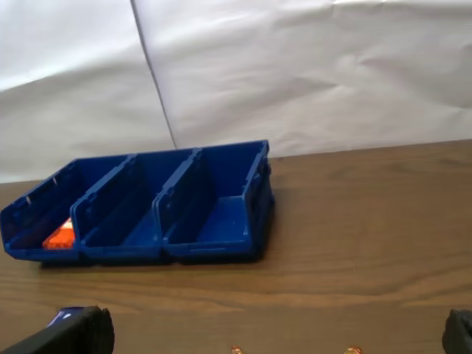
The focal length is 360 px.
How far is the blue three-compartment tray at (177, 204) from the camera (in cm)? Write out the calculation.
Actual size ≈ 31.8 cm
Opposite edges: (0, 224), (273, 198)
Size in pixels = √((273 − 0)² + (224 − 198)²) = 274 px
Depth = focal length × actual size ÷ size in pixels = 360 × 31.8 ÷ 274 = 41.8 cm
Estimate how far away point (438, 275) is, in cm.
33.5
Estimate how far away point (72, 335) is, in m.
0.079
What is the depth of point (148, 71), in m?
0.560
